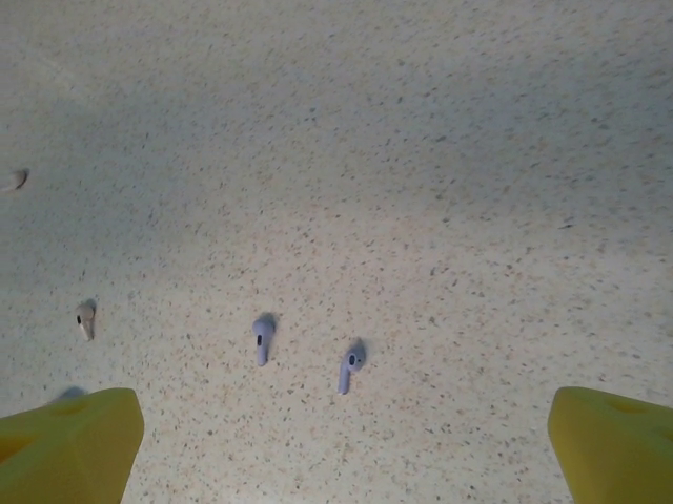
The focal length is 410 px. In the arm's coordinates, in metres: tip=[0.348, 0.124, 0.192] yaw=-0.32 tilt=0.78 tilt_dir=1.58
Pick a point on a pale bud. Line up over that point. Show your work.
Pale bud: pixel (85, 317)
Spot straight below the gripper: (432, 383)
Offset right in the image: about -0.290 m
Offset up in the image: about 0.055 m
Image right, in the arm's axes = (cos(yaw), sin(yaw)) = (cos(-0.32), sin(-0.32)) = (0.949, -0.315)
Image up, in the arm's axes = (-sin(yaw), cos(yaw)) = (0.315, 0.949)
Move = offset right * image right + offset up * image up = -0.290 * (0.949, -0.315) + 0.055 * (0.315, 0.949) = (-0.258, 0.144) m
Target = tip + move = (0.348, 0.124) + (-0.258, 0.144) = (0.090, 0.268) m
Length of the move = sqrt((-0.258)^2 + 0.144^2) = 0.295 m
Lined up before moving (within 0.02 m)? 0.295 >= 0.02, so no
